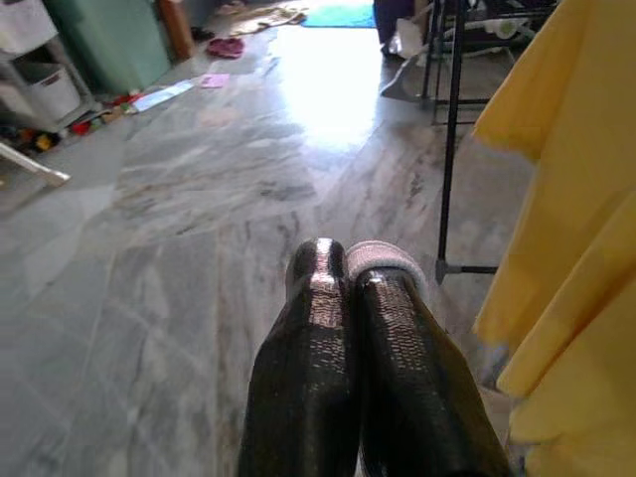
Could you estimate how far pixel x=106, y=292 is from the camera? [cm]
105.2 cm

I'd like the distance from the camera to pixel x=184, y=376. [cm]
88.0 cm

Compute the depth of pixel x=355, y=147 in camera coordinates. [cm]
139.5 cm

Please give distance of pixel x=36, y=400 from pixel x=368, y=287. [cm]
107.3 cm

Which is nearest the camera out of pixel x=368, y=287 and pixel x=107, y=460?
pixel x=368, y=287

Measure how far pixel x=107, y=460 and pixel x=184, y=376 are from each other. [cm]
20.1 cm

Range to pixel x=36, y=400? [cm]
87.2 cm

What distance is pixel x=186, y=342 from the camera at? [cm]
93.4 cm

